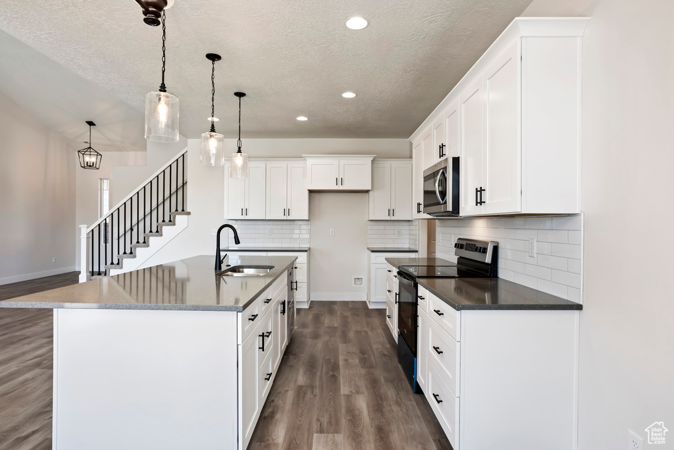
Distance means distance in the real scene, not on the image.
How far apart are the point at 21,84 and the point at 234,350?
7.04m

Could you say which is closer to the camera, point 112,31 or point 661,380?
point 661,380

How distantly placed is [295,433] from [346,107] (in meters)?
3.42

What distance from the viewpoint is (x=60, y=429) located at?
5.76 ft

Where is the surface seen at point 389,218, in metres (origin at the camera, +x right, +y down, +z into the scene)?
(0.81, -0.10, 5.40)

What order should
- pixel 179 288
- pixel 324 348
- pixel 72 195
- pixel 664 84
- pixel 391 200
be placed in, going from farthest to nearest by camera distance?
pixel 72 195 > pixel 391 200 > pixel 324 348 > pixel 179 288 > pixel 664 84

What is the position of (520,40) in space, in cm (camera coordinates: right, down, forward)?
(92, -92, 174)

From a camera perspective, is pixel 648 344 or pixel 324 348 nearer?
pixel 648 344

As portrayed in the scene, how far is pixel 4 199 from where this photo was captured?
6484 millimetres

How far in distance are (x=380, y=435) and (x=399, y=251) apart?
10.4 ft

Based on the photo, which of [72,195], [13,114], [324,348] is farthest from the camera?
[72,195]

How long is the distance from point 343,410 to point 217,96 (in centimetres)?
336

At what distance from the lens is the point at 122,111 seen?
6.63 meters

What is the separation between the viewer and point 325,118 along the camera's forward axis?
4.64 metres

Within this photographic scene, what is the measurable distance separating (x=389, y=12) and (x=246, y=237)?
415 cm

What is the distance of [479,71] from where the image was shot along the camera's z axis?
2189 millimetres

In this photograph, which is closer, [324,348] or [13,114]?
[324,348]

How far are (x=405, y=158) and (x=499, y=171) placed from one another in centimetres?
369

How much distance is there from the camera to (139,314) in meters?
1.73

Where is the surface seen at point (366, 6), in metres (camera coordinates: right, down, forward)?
(0.19, -1.40, 2.23)

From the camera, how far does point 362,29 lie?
252 cm

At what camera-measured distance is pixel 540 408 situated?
1780mm

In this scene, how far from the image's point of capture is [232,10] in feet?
7.51
